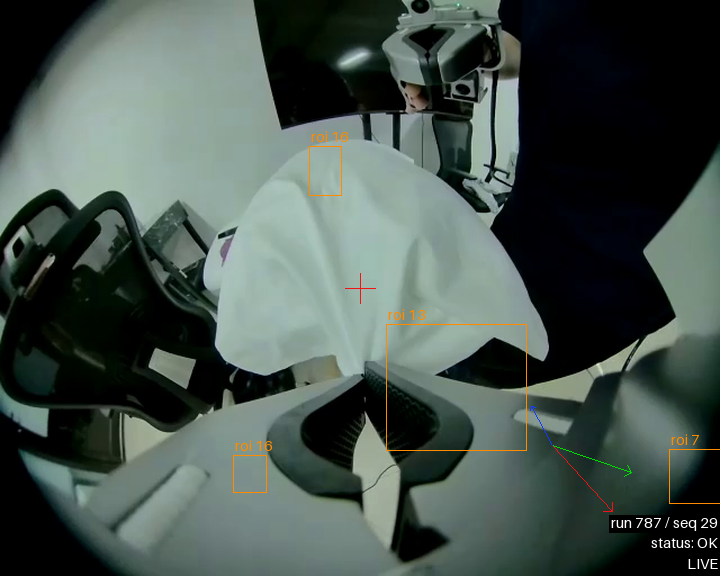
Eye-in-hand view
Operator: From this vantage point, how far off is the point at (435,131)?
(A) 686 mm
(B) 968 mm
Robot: B
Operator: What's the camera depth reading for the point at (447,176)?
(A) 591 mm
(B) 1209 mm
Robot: B
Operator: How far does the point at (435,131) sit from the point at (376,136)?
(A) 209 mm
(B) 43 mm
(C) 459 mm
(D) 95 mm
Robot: C
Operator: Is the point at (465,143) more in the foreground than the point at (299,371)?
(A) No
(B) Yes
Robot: A
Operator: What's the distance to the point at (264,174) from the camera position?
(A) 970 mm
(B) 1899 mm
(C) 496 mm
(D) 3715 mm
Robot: A
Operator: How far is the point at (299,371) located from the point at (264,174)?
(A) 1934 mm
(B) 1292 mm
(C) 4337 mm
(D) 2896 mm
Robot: B
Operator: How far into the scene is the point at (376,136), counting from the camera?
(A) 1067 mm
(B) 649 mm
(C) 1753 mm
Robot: A
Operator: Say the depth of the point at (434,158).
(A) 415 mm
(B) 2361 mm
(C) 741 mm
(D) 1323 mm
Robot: D
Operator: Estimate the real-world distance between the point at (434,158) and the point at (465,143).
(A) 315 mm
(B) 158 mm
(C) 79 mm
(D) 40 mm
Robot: A
